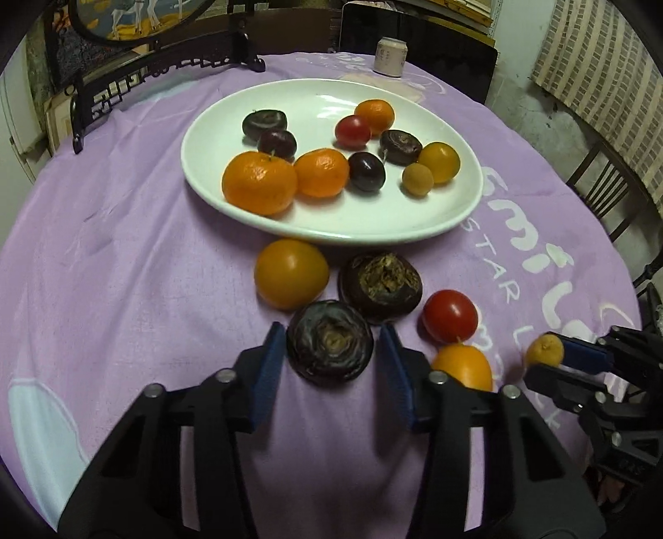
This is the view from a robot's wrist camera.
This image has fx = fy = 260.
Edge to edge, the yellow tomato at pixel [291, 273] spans 1.4 inches.
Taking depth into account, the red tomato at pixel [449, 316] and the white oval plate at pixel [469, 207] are 3.0 inches apart.
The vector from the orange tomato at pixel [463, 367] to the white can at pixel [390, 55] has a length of 22.0 inches.
